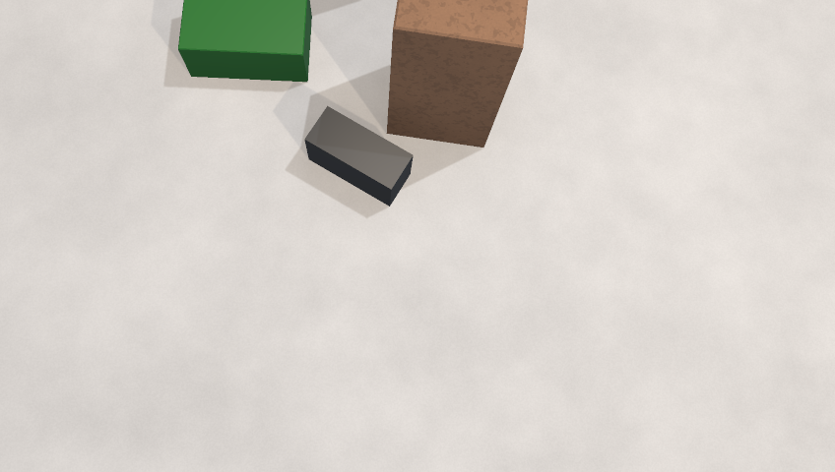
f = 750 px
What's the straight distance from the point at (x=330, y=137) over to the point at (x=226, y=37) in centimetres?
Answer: 7 cm
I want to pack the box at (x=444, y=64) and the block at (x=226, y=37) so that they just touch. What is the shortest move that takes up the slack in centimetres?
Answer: 4 cm
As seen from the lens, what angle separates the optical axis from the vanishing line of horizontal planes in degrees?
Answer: 74 degrees
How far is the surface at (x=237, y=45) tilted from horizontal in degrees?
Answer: 1 degree
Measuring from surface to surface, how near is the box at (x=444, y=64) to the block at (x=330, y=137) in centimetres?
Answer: 1 cm
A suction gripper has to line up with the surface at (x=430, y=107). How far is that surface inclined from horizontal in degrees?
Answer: 90 degrees
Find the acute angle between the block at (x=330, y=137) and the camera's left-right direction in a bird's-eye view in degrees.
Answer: 30 degrees
